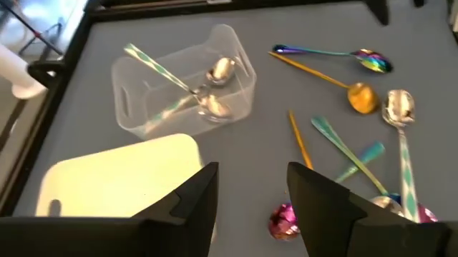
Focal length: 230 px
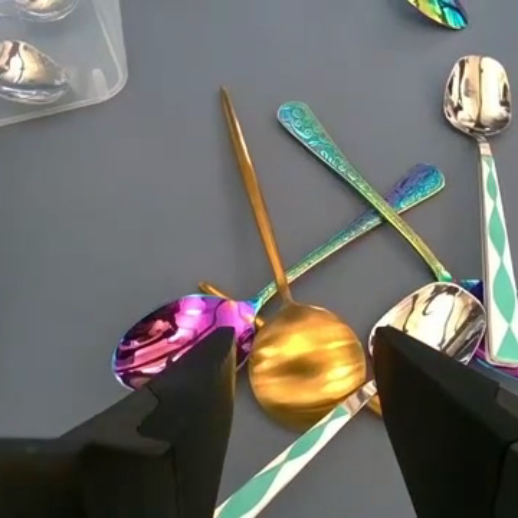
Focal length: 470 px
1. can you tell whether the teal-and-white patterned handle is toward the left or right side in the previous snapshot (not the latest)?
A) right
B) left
B) left
